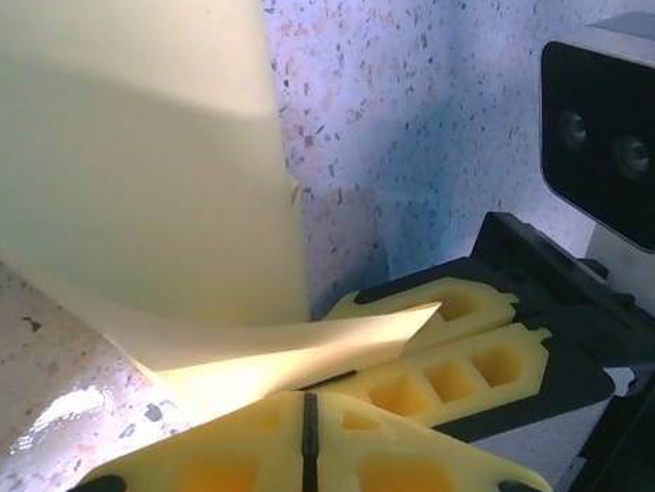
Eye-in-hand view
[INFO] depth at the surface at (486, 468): 6.8 centimeters.
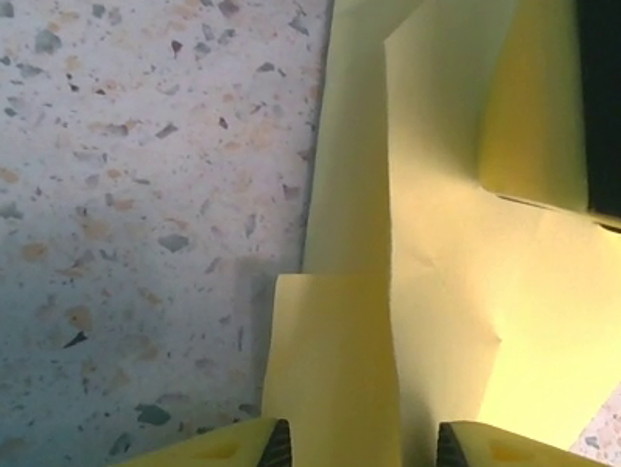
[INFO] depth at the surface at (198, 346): 9.8 centimeters.
